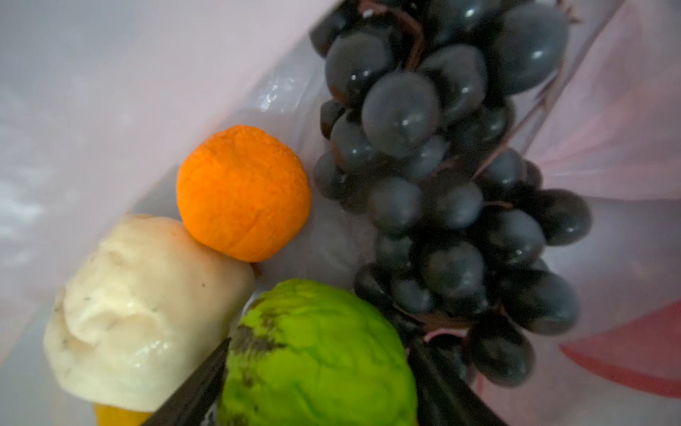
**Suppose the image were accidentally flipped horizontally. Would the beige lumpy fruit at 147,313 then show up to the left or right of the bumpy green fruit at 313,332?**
Right.

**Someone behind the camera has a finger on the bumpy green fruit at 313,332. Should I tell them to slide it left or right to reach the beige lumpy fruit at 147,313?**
Left.

